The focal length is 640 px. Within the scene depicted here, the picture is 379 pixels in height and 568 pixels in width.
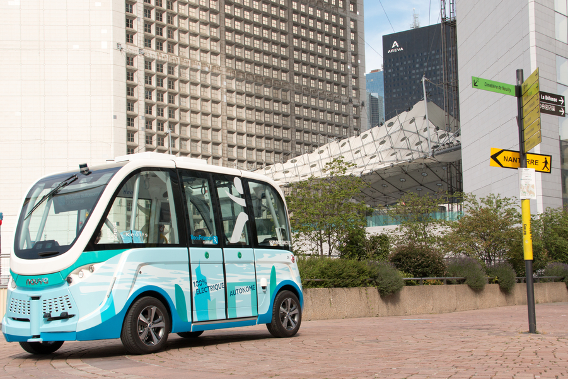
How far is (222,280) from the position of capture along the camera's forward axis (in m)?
10.4

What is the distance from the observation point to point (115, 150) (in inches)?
3035

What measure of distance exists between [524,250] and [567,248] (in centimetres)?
2495

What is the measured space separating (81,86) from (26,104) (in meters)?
6.77

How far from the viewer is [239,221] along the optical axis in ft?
36.2

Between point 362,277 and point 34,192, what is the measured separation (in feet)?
37.9

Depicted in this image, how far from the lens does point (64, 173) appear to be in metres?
9.69

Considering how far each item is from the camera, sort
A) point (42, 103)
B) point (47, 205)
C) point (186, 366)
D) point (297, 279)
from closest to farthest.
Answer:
point (186, 366)
point (47, 205)
point (297, 279)
point (42, 103)

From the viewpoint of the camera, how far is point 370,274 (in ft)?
64.6

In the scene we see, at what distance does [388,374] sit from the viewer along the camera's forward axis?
674cm

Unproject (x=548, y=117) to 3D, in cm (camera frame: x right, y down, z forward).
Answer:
(1735, -471, 4196)

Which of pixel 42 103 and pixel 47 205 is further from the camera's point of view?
pixel 42 103

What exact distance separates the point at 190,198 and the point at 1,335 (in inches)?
310

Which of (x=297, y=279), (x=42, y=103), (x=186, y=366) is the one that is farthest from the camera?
(x=42, y=103)

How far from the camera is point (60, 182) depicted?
9.57 meters

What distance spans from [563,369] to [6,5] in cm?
8382

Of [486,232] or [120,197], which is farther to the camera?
[486,232]

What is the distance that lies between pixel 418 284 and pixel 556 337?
11.1 m

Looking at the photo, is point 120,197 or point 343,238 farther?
point 343,238

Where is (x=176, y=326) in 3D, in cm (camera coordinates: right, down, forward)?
(-161, 205, 955)

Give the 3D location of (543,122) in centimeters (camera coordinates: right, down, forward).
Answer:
(1683, -437, 4149)

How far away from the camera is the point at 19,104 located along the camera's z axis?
252ft

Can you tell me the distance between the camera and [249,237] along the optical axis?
36.7 feet
